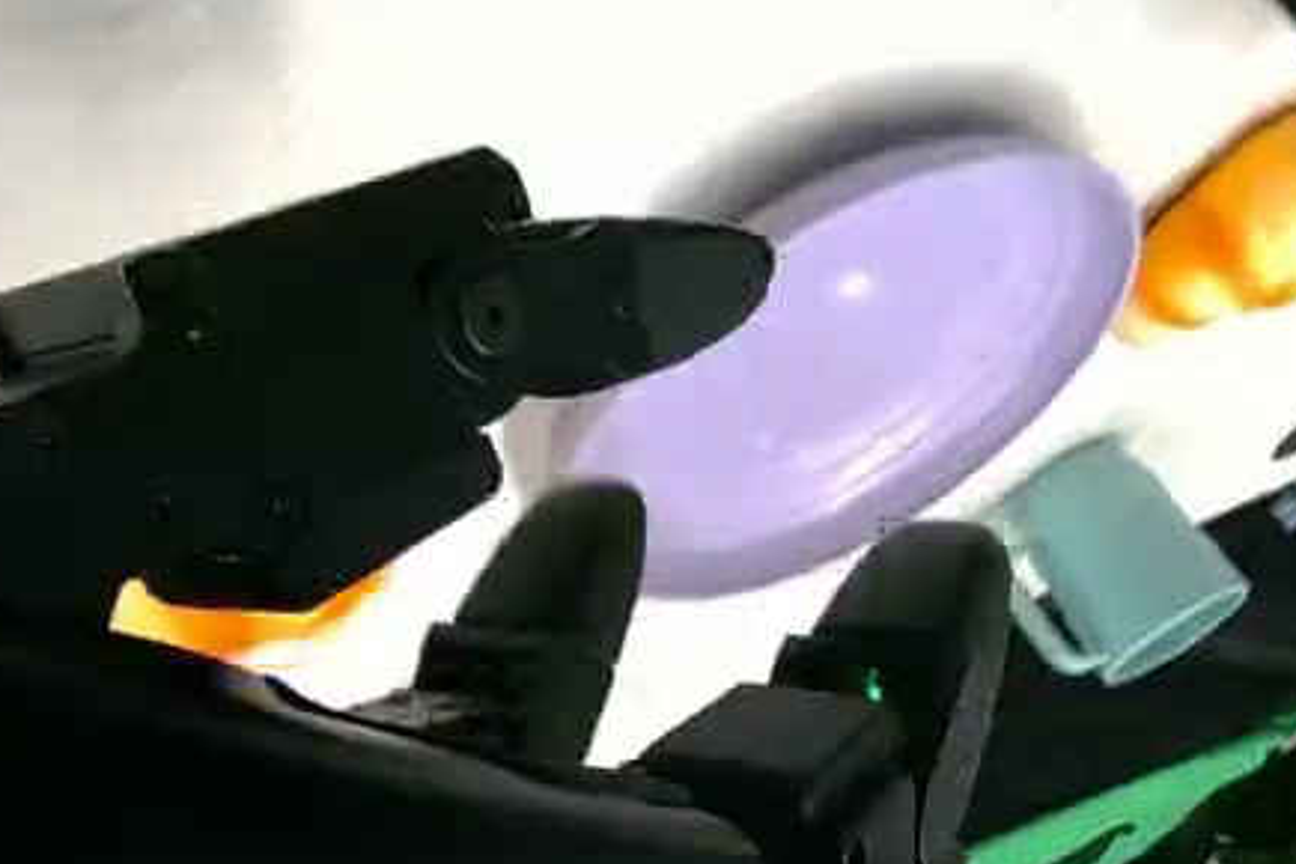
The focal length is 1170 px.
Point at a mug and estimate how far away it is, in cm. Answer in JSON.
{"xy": [1115, 552], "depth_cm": 53.2}
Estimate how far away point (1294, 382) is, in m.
0.632
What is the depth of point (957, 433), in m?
0.436
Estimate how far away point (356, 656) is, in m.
0.381
